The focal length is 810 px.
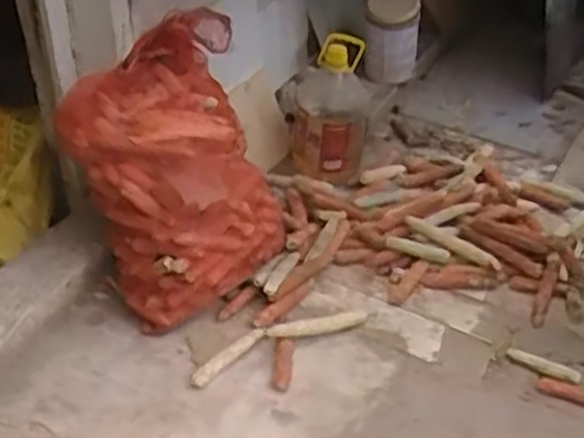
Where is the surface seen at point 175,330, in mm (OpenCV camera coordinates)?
(-217, 208, 1500)

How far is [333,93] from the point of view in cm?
185.5

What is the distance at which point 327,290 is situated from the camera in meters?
1.635

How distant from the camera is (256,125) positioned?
1850 millimetres

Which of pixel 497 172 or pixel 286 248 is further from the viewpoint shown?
pixel 497 172

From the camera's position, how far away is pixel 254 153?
1853 mm

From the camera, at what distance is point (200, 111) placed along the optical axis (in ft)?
4.857

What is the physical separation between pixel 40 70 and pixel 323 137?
2.014 feet

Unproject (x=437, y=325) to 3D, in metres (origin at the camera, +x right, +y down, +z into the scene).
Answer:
(0.279, 0.204, 1.569)

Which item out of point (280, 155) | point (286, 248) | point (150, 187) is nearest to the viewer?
point (150, 187)

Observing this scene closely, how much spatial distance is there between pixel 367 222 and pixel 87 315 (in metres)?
0.606

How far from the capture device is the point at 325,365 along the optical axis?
4.866 feet

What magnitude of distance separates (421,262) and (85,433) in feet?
2.419

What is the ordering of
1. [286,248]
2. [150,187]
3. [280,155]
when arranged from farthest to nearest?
[280,155] → [286,248] → [150,187]

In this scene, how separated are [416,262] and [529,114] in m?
0.598

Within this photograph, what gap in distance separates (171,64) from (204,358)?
0.570m

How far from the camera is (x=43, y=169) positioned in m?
1.761

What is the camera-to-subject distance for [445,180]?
1.840m

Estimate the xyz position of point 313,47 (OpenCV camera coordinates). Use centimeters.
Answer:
(5.4, -42.7, 199.9)

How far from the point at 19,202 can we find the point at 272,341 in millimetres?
671

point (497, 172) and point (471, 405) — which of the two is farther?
point (497, 172)

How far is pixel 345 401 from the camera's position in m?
1.448
